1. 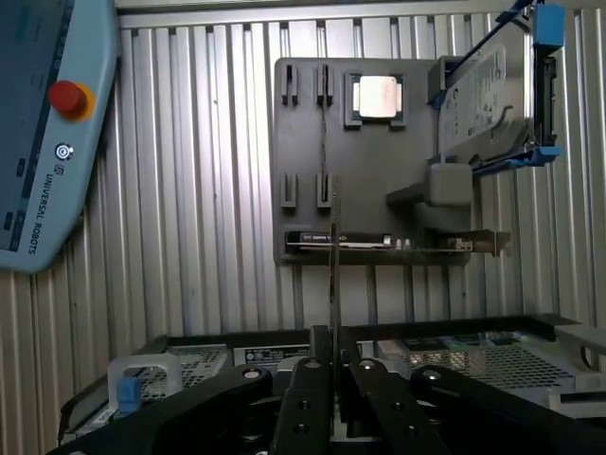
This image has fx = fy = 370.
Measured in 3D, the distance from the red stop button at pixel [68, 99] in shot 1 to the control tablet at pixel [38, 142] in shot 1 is 60 mm.
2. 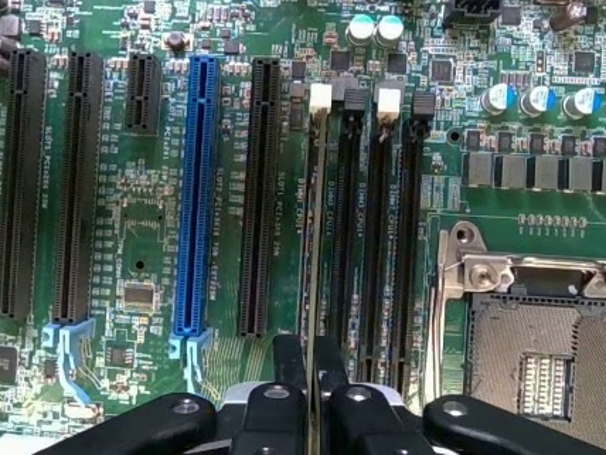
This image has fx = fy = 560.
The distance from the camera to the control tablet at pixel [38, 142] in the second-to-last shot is 361 mm.
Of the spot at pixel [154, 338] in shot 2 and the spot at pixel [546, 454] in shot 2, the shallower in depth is the spot at pixel [546, 454] in shot 2.
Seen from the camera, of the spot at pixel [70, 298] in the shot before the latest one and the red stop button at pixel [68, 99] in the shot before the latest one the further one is the spot at pixel [70, 298] in the shot before the latest one.
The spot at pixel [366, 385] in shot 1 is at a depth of 97 mm.
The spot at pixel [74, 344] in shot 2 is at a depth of 179 mm.
